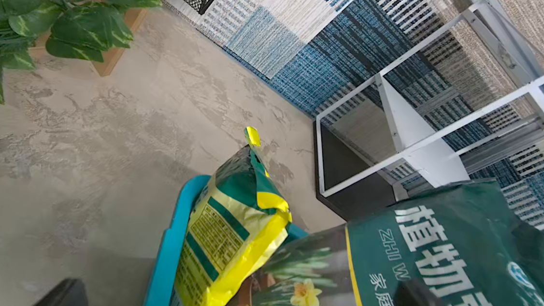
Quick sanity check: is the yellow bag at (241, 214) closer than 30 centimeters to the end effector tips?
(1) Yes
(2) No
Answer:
(1) Yes
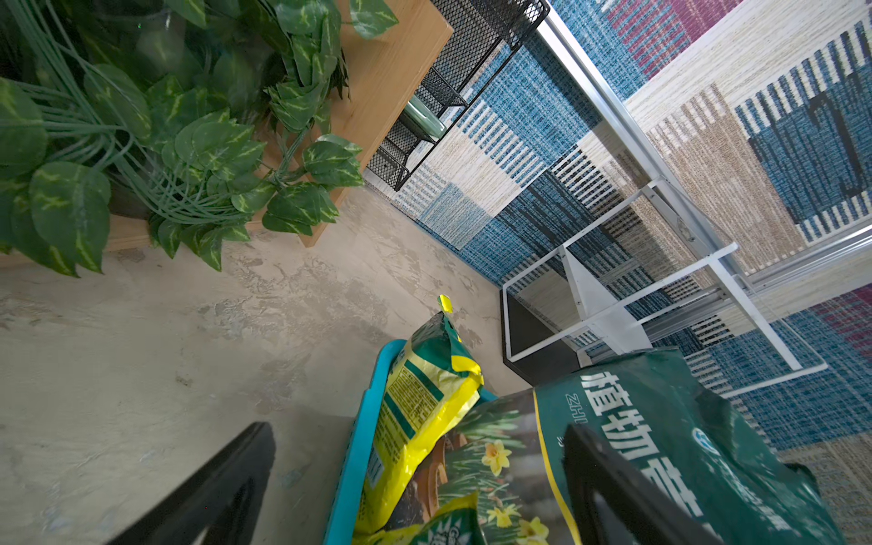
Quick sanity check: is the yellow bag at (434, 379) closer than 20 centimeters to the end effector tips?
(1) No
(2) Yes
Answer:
(2) Yes
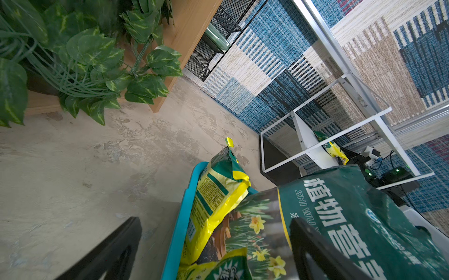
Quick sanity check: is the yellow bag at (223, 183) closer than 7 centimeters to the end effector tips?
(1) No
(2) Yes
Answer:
(1) No
